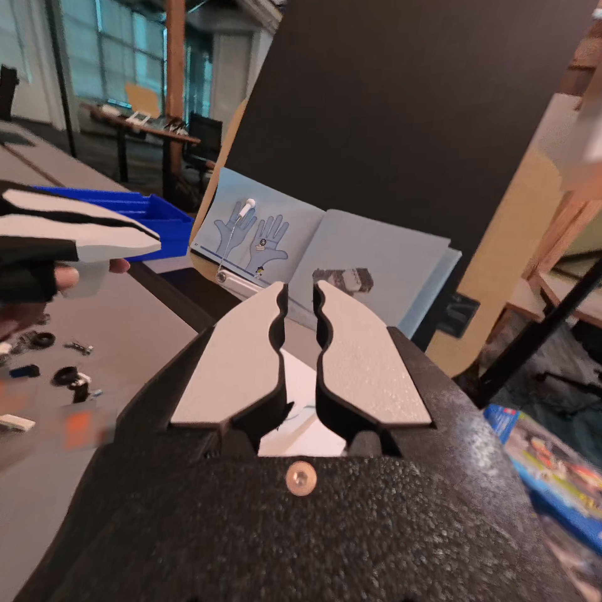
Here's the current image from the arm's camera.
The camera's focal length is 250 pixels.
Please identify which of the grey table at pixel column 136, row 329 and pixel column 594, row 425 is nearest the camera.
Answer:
the grey table at pixel column 136, row 329
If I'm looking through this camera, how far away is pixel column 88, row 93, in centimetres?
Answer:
465.0 cm
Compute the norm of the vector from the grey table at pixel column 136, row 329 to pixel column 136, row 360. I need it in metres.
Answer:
0.071 m
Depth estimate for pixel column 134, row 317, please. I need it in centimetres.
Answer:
43.4 cm
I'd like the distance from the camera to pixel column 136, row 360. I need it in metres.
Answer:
0.363 m
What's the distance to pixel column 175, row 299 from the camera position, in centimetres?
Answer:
50.6 cm
